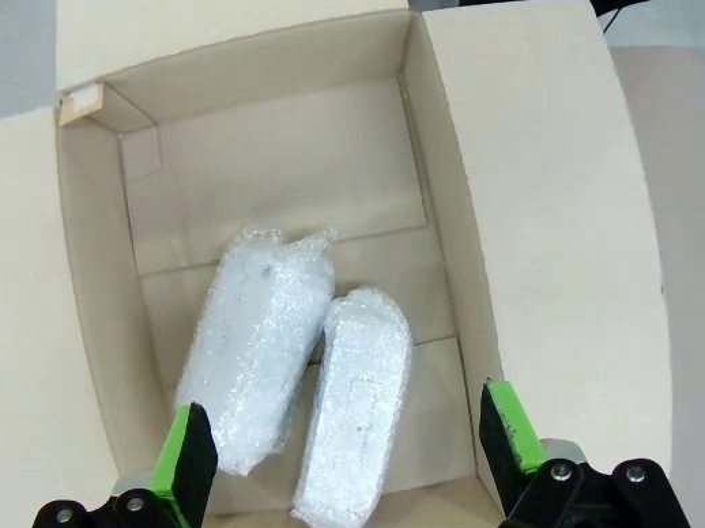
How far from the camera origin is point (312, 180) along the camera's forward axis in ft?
1.249

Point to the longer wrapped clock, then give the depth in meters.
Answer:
(253, 350), 0.303 meters

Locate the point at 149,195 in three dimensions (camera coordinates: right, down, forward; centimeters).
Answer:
(-16.8, -5.7, 38.1)

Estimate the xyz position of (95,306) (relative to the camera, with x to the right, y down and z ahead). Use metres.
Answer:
(-0.174, 0.029, 0.302)

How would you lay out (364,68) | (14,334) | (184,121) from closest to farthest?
(14,334)
(364,68)
(184,121)

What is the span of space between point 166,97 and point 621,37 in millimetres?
1402

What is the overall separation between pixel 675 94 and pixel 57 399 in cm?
58.1

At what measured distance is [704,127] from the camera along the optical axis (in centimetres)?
38.9

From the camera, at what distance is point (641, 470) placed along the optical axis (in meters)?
0.089

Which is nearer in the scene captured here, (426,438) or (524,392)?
(524,392)

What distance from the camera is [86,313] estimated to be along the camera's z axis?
0.942 feet

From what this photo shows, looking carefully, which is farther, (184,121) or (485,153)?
(184,121)

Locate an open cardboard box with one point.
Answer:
(270, 139)

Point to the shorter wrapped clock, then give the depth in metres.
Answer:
(355, 408), 0.304 metres

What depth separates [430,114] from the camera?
1.052ft

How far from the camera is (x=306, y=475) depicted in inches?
12.00

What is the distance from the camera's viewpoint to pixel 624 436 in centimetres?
27.7

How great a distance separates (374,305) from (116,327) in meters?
0.186

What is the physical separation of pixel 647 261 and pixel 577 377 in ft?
0.281

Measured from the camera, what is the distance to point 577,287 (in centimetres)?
27.7
